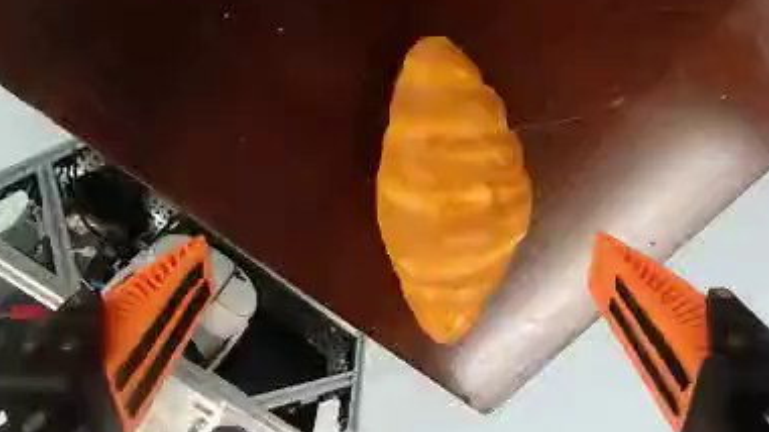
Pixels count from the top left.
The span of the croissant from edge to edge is 2.5 inches.
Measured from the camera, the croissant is 7.6 inches away.
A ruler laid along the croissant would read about 5.5 inches.
